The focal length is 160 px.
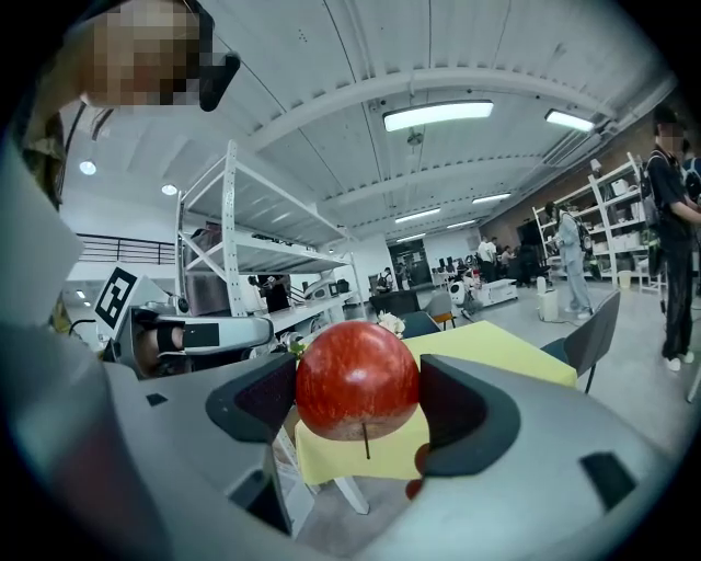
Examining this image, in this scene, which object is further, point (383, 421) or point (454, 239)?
point (454, 239)

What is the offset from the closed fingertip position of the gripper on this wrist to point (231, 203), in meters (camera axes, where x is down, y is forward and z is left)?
(-0.384, 0.516, 0.562)

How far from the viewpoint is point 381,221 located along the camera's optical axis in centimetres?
512.0

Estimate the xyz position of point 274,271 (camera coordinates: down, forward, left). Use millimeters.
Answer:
(-39, 1602, 833)

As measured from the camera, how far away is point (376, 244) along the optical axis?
5.579 meters

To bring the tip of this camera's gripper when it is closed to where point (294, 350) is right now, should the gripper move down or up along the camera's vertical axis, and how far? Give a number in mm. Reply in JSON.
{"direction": "down", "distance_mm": 417}

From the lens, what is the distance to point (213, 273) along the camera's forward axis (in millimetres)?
1004

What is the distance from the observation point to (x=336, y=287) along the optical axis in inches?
78.98

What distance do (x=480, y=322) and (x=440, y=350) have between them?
35.7cm

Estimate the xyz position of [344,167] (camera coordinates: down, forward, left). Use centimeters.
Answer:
(-171.5, 235.4, 17.1)

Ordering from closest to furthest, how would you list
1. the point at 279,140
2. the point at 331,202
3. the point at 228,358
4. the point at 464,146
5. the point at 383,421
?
1. the point at 383,421
2. the point at 228,358
3. the point at 279,140
4. the point at 464,146
5. the point at 331,202

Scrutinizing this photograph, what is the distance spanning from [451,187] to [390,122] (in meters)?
3.190

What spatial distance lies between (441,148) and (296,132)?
2251mm

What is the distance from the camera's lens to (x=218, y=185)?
746 mm

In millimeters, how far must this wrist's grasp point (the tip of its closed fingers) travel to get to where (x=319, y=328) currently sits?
2512

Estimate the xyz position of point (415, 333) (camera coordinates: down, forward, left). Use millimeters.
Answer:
(411, 1081, -422)

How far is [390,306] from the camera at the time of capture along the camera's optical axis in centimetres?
159.5

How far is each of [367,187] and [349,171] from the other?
61.4 cm

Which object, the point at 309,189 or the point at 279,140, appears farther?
the point at 309,189

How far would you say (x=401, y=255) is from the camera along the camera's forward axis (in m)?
5.531

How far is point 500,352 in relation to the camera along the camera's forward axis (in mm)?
471

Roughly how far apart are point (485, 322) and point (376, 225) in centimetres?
477.5

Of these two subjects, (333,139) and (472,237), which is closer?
(333,139)

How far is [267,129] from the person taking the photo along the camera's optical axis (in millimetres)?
1267

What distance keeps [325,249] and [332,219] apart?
1481mm

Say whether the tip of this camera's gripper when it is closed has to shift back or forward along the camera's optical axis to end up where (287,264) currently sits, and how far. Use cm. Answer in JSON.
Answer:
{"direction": "forward", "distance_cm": 136.1}

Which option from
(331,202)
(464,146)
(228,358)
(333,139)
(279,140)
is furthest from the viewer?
(331,202)
